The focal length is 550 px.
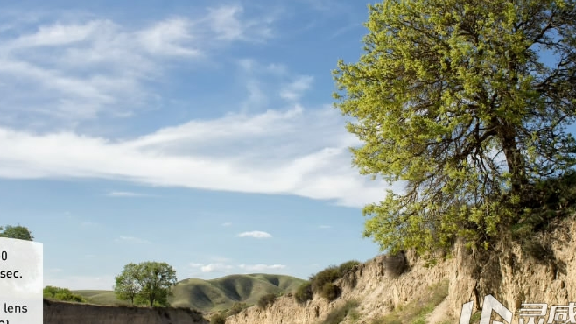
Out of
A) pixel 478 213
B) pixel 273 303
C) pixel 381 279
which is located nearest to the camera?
pixel 478 213

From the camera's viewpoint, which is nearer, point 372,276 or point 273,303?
point 372,276

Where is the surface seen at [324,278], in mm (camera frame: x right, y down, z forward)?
(2163, 6908, 33139)

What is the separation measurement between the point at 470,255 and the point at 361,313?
10.5 m

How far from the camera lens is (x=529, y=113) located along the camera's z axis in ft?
62.4

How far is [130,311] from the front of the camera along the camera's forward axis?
70.4m

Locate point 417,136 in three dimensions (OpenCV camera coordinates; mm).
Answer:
(4317, -860, 18422)

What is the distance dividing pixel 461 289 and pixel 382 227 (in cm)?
329

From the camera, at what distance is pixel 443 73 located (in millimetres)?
19066

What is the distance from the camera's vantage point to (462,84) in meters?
18.6

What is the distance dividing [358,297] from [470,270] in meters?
12.3

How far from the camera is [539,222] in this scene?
17.4 m

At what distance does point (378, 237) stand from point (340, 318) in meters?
11.5

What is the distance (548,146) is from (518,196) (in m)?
2.13

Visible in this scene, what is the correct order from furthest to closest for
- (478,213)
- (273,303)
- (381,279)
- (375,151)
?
(273,303), (381,279), (375,151), (478,213)

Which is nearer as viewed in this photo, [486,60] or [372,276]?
[486,60]

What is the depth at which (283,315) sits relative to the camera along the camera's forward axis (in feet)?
115

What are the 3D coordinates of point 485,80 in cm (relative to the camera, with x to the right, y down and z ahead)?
(639, -265, 1796)

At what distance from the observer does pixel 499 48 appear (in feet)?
59.8

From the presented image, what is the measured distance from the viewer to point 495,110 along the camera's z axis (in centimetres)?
1788

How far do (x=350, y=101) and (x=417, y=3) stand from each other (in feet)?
14.0

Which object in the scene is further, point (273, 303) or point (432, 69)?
point (273, 303)

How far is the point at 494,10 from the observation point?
1920 centimetres
